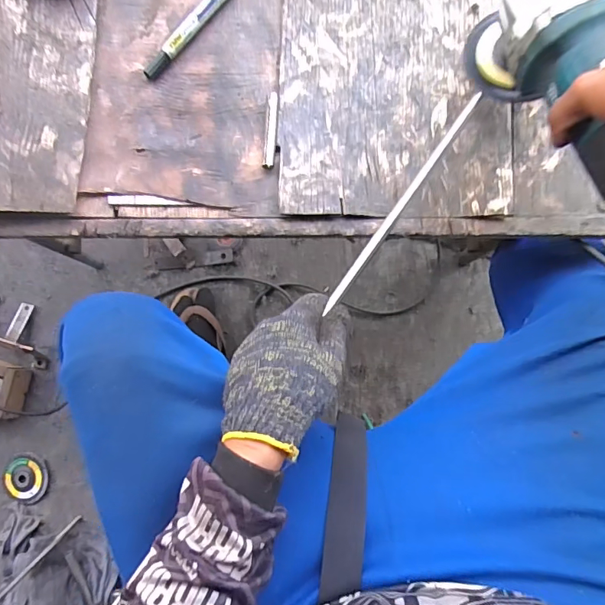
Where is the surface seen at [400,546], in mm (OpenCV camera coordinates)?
(78, 197, 379)

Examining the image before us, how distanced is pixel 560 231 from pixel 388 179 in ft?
0.58

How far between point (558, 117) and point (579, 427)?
24.7cm

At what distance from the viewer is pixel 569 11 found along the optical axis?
0.38 m

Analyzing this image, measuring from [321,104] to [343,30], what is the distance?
81 mm

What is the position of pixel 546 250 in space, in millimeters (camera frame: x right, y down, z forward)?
(316, -66, 656)

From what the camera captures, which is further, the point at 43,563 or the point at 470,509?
the point at 43,563

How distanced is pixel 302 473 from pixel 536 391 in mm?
221

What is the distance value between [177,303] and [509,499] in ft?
2.03

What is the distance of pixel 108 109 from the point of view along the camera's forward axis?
0.50 m

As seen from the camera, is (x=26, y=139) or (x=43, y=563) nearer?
(x=26, y=139)

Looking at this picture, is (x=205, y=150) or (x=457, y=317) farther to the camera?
(x=457, y=317)

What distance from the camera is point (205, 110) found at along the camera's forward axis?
0.51 meters

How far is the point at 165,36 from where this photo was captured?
1.677ft

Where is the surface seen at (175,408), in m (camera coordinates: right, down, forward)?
(-0.106, 0.089, 0.384)

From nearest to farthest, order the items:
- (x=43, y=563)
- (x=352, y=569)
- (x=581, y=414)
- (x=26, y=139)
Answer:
(x=352, y=569) < (x=581, y=414) < (x=26, y=139) < (x=43, y=563)

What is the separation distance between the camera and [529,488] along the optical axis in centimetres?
39.4

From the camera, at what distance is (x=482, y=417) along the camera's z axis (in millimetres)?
434

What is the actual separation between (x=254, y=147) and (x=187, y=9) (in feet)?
0.53

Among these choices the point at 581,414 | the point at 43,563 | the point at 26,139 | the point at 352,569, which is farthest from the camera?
the point at 43,563

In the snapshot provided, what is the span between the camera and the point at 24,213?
47.7 centimetres

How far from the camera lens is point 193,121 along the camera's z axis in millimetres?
505

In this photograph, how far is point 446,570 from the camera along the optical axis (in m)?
0.38
